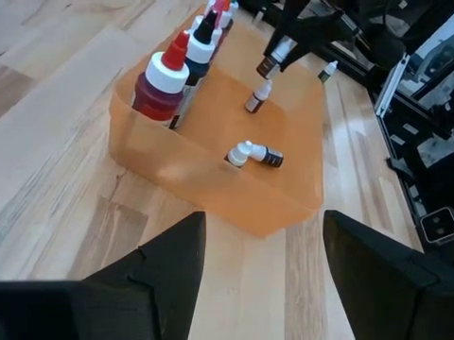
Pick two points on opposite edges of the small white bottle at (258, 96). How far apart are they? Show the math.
Physical span ≈ 5.0 cm
Opposite edges: (248, 111), (271, 80)
Apparent span = √((271 − 248)² + (111 − 80)²) = 39 px
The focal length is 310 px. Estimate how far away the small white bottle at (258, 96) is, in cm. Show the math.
Distance = focal length × physical span ÷ apparent span = 310 × 5.0 ÷ 39 = 39.7 cm
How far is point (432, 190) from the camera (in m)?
2.330
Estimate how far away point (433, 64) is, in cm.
319.1
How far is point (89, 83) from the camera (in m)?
0.296
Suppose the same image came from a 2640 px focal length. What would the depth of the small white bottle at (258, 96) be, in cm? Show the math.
Distance = focal length × physical span ÷ apparent span = 2640 × 5.0 ÷ 39 = 338.5 cm
